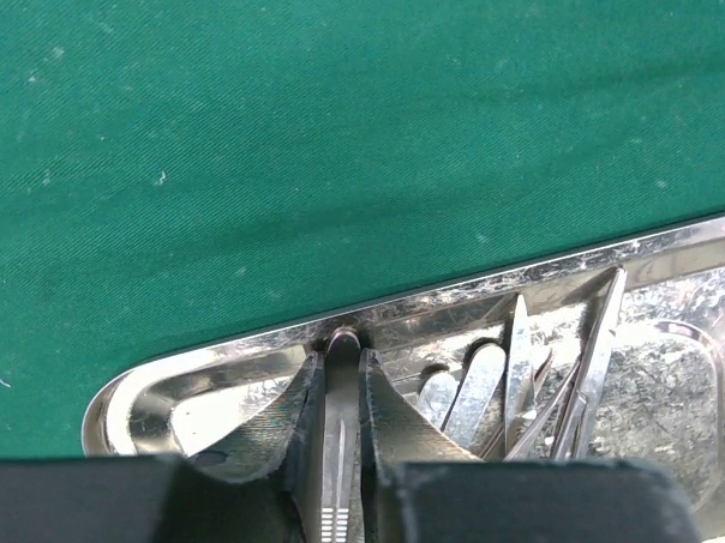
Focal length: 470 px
Camera-wise, the point at x=364, y=84 or the point at x=185, y=386, which is closer? Tell me briefly. Answer: the point at x=364, y=84
closer one? the thin steel instrument at x=339, y=450 / the point at x=455, y=172
Tell me briefly. Answer: The point at x=455, y=172.
The point at x=455, y=187 and the point at x=487, y=414: which one is nearer to the camera? Answer in a sentence. Answer: The point at x=455, y=187 is closer.
What's the length of the vector from the point at x=455, y=187 to the thin steel instrument at x=339, y=450? No need to be exact. Answer in a sentence. Answer: They're about 9 cm apart.
How far is the point at x=185, y=386 from the point at x=455, y=172? No need to be exact. Tell me briefly. Answer: Somewhere around 11 cm.
Depth estimate for the point at x=640, y=176, please. No need to be exact. Tell me briefly. Answer: Roughly 12 cm.
From this vantage point, how far off is the point at x=628, y=336? No need to be exact. Tell me briefly. Answer: Roughly 14 cm.
